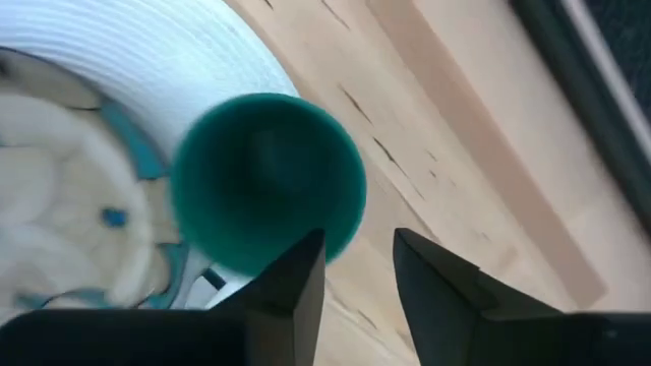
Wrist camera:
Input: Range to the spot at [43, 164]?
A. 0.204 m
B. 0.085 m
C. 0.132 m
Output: A
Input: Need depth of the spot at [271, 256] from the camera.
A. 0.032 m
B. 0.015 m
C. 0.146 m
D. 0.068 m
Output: C
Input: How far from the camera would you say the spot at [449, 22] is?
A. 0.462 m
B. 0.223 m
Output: B
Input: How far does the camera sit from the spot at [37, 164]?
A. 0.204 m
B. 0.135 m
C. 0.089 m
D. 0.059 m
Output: A
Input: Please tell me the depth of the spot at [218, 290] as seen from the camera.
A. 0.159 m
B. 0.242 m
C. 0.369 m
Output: B
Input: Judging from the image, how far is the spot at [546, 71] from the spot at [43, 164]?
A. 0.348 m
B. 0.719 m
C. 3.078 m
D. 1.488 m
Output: A
